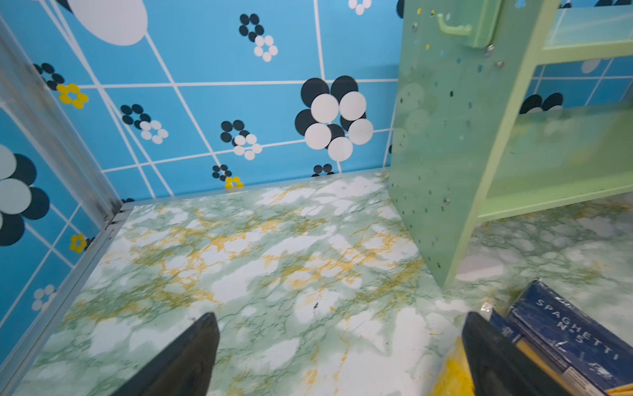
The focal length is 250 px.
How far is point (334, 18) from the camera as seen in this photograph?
0.400 metres

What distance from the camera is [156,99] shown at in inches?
17.62

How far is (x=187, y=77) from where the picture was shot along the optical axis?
43.2 cm

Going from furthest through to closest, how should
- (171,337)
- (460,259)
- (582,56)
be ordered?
(171,337) → (460,259) → (582,56)

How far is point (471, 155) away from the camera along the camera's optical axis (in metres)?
0.225

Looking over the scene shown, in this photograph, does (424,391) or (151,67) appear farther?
(151,67)

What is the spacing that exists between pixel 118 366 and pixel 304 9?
50.2 cm

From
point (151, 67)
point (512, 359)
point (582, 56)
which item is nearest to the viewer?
point (512, 359)

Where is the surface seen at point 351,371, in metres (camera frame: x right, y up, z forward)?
(0.039, -0.172, 0.276)

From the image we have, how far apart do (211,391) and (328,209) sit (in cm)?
27.8

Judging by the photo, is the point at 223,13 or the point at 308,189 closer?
the point at 223,13

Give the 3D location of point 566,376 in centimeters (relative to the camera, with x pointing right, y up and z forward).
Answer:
(23.9, -16.1, 23.0)

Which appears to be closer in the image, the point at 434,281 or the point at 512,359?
the point at 512,359

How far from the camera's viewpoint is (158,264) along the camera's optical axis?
0.407m

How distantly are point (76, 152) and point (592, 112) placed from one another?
2.986 feet

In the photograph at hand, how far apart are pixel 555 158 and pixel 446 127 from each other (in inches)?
7.49

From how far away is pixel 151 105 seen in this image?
0.453m

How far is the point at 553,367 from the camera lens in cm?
23.7

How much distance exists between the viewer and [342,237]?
0.411 metres

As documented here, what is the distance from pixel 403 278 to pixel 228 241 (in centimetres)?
27.9

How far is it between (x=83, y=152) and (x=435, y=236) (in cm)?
59.8

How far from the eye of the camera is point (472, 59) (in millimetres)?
199

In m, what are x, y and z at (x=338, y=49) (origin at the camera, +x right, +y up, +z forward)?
(0.040, 0.247, 0.429)
